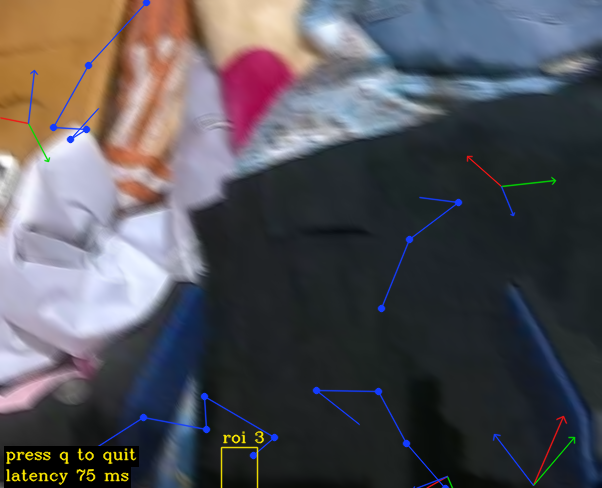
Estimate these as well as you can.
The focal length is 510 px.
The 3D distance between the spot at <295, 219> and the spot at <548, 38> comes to 23 centimetres.
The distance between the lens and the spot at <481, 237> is 20 centimetres.
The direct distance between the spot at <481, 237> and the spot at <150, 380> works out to 15 centimetres.
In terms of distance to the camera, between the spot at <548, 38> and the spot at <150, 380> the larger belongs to the spot at <548, 38>.
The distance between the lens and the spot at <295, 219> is 22 centimetres.
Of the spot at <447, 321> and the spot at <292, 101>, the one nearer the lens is the spot at <447, 321>.
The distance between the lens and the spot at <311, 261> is 21 centimetres.
